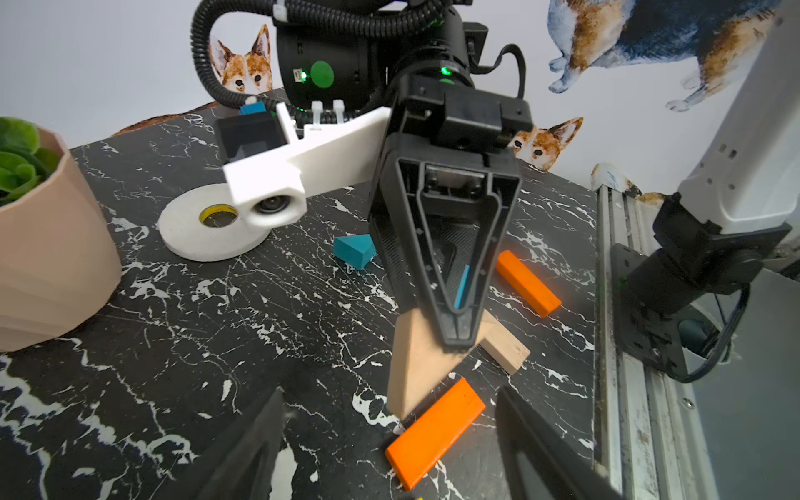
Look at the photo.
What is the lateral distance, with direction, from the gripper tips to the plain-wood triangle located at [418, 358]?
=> Around 1.1 cm right.
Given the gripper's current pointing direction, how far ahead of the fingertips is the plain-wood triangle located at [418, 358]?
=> About 1.9 cm.
